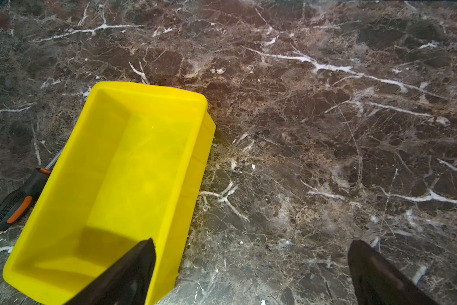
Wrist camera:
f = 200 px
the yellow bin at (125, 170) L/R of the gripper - Left
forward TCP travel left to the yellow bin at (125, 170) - 191 mm
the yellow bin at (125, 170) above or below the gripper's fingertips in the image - Above
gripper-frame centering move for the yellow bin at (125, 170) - Left by 192 mm, down by 93 mm
